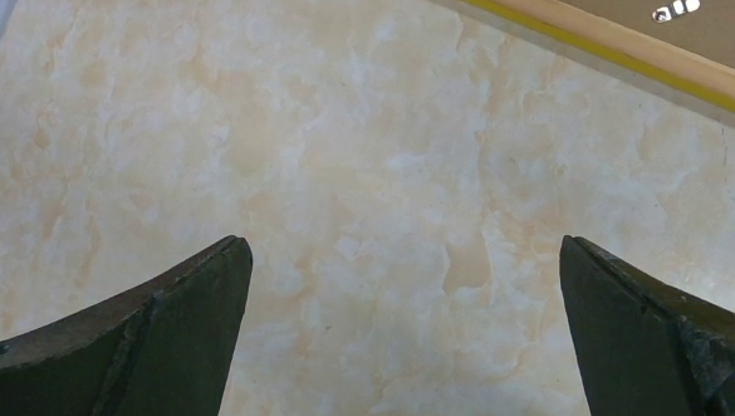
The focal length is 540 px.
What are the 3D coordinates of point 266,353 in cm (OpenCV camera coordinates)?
(-6.7, 9.8, 37.8)

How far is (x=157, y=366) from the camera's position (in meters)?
0.099

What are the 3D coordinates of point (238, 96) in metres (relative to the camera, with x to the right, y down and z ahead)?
(-0.093, -0.081, 0.397)

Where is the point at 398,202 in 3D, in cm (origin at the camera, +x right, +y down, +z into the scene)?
(2.1, -0.4, 34.7)

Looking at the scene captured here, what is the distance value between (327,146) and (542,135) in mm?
141

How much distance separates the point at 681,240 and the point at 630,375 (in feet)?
0.718

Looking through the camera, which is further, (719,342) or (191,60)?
(191,60)

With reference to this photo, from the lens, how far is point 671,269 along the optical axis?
0.938ft

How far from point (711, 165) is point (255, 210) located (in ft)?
0.938

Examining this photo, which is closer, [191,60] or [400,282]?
[400,282]

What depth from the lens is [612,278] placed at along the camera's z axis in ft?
0.362

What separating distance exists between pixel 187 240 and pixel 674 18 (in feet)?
1.143

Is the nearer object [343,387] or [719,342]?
[719,342]

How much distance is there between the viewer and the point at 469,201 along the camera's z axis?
0.330 m

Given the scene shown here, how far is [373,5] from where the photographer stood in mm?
360

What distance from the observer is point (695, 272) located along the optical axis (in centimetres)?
28.1

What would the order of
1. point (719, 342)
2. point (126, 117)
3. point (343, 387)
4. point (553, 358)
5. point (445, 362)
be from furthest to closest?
point (126, 117), point (343, 387), point (445, 362), point (553, 358), point (719, 342)

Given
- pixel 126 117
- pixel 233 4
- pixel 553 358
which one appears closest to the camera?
pixel 553 358

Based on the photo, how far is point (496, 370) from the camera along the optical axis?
319 mm

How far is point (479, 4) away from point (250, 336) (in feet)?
0.876

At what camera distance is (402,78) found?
0.349 m

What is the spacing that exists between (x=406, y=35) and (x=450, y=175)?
0.097 metres

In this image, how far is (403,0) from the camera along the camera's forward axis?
1.153 ft
